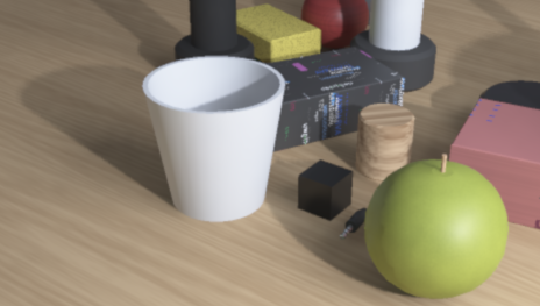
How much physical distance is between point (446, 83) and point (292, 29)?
0.15 meters

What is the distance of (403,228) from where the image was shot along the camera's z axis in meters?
0.42

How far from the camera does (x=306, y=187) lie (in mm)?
524

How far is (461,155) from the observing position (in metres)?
0.51

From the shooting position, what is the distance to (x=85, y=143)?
0.62 m

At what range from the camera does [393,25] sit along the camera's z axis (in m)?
0.68

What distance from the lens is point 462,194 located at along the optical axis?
0.42m

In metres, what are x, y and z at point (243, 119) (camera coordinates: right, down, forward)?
(-0.015, -0.020, 0.479)

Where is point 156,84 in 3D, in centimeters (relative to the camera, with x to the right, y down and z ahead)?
(-7.2, -4.4, 52.4)

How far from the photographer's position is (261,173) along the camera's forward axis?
51.8cm

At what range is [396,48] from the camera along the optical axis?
2.270 feet

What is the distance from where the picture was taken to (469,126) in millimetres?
537

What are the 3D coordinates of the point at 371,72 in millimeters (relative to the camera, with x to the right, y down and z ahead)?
(81, -64, 638)
